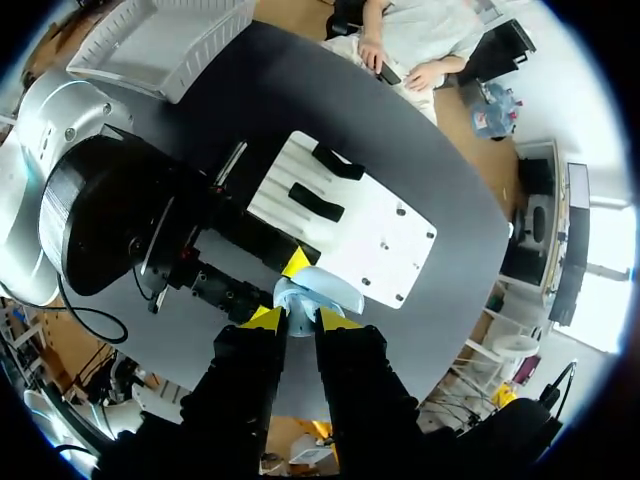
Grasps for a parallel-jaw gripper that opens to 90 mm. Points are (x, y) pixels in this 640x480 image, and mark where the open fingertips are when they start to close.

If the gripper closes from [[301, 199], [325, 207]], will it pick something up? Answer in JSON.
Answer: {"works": false, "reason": "too_narrow"}

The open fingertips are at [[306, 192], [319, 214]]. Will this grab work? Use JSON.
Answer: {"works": false, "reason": "too_narrow"}

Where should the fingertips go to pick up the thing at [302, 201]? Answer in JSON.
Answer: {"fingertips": [[304, 217], [319, 188]]}

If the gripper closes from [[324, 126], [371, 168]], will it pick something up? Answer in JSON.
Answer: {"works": false, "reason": "misses"}

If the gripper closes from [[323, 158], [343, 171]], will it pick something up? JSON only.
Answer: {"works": false, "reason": "too_narrow"}

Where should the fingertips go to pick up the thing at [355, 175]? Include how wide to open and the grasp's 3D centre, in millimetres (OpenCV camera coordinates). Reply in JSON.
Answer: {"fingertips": [[326, 177], [340, 152]], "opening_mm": 41, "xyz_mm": [33, -91, 271]}

